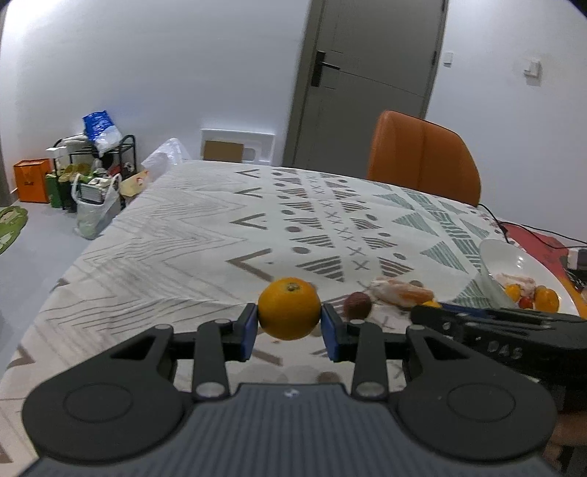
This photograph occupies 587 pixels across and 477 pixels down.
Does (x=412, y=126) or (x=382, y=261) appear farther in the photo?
(x=412, y=126)

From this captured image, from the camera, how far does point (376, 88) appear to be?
1.45m

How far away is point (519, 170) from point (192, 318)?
128.2cm

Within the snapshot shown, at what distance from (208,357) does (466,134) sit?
5.225 feet

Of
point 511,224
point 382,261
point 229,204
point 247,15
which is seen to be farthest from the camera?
point 247,15

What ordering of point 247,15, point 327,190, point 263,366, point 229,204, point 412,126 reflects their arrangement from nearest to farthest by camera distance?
point 263,366 < point 229,204 < point 327,190 < point 412,126 < point 247,15

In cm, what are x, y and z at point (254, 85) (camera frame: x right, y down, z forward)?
(-22.1, -94.4, 140.8)

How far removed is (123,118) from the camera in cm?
140.0

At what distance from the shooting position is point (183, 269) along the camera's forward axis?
0.23 m

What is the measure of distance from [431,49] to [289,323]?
1.98 metres

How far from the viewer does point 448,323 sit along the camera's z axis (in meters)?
0.15

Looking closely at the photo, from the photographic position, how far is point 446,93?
4.229ft

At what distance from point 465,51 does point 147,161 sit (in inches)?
78.25

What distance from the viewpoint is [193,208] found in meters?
0.33

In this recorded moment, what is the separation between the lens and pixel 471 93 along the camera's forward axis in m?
1.07

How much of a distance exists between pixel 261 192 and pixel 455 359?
36.1 centimetres

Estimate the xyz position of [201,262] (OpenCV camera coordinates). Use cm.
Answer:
(-8.4, 1.6, 24.7)

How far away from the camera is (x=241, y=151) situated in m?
1.59

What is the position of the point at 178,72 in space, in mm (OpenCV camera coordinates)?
(-683, -1040, 1302)

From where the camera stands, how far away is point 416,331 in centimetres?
9.2

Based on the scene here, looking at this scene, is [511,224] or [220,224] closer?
[220,224]

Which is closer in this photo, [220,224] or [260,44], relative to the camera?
[220,224]

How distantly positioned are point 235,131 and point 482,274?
61.39 inches
